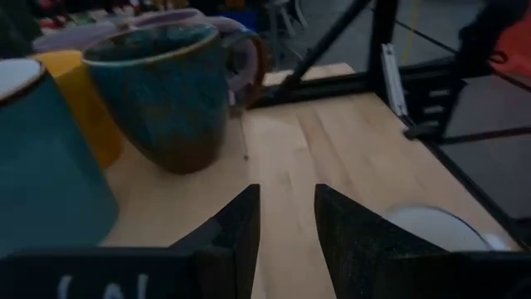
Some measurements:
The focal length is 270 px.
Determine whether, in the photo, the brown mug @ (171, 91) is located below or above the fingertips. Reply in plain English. The brown mug @ (171, 91) appears above the fingertips in the photo.
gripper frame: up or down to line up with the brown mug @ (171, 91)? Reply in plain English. In the gripper's own frame, the vertical direction toward the brown mug @ (171, 91) is up.
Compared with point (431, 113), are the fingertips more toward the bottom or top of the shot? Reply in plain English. The fingertips are closer to the bottom edge than point (431, 113).
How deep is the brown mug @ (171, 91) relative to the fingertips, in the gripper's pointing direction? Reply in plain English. For the fingertips to be even with the brown mug @ (171, 91), the arm must advance 9.5 centimetres.
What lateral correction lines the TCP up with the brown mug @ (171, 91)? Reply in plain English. Centering the tool tip on the brown mug @ (171, 91) calls for a sideways translation of 7.8 centimetres to the left.
